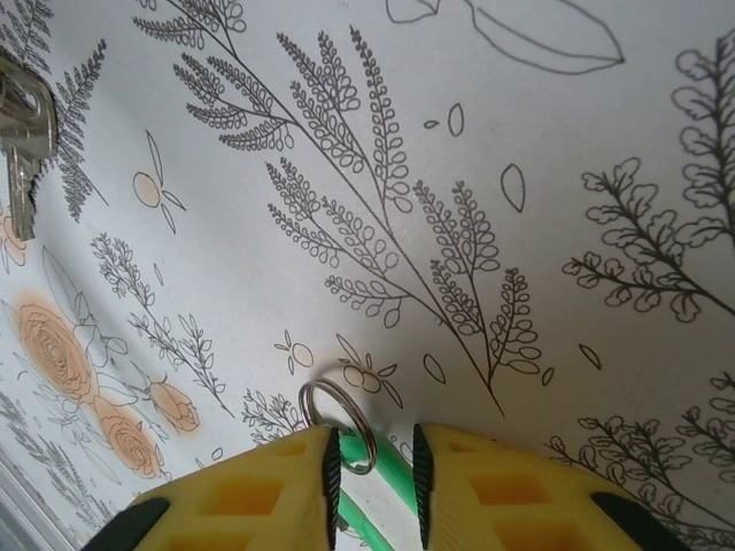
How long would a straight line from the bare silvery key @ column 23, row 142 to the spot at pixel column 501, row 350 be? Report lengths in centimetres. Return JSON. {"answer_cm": 12.6}
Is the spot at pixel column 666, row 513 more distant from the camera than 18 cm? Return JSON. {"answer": false}
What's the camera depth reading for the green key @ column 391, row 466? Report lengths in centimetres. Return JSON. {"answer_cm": 9.8}
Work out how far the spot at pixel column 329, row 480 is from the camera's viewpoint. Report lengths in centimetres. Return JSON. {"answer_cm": 8.0}
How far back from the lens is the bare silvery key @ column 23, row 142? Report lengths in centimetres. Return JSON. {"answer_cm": 11.4}
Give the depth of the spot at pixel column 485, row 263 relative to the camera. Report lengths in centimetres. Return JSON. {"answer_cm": 7.3}
